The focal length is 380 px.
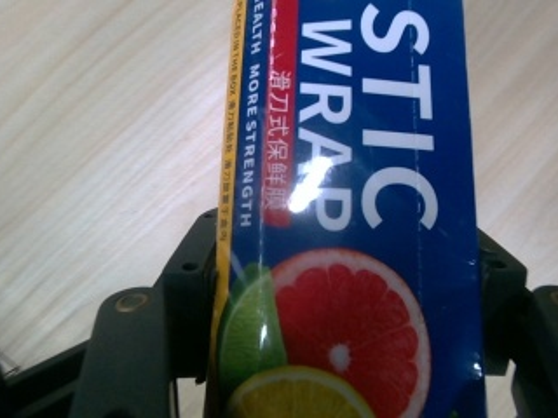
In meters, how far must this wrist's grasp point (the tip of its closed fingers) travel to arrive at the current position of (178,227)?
0.14

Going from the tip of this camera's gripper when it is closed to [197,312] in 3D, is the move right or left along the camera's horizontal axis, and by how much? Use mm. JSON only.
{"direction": "left", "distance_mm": 29}

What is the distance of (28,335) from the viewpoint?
22.9cm

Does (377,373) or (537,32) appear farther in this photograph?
(537,32)

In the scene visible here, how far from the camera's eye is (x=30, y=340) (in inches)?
9.03

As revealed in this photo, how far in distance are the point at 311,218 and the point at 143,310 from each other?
0.03 meters

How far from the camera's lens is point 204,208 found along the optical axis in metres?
0.23

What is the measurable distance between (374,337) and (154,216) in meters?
0.19

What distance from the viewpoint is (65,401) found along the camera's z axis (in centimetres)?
6.3

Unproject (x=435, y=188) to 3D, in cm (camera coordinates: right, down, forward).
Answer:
(3.0, -0.4, 7.1)

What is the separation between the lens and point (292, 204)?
6.8 cm

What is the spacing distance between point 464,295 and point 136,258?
0.20m

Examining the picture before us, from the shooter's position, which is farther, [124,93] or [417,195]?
[124,93]

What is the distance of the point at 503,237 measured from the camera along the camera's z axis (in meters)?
0.25

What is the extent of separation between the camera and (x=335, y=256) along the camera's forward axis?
0.07 metres

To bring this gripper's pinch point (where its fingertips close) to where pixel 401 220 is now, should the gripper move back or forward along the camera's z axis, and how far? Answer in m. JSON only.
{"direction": "back", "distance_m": 0.044}

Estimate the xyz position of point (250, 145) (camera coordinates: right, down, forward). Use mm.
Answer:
(-5, -12, 71)

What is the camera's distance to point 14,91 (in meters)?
0.22

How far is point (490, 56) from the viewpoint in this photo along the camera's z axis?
24.7 centimetres

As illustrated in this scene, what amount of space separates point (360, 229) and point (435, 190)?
1.7 centimetres

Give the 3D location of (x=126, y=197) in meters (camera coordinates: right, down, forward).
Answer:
(-0.092, -0.007, 0.231)

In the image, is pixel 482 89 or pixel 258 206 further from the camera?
pixel 482 89

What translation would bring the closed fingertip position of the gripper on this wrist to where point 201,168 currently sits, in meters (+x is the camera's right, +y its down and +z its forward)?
(-0.061, -0.033, 0.121)

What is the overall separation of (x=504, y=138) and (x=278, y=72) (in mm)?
234
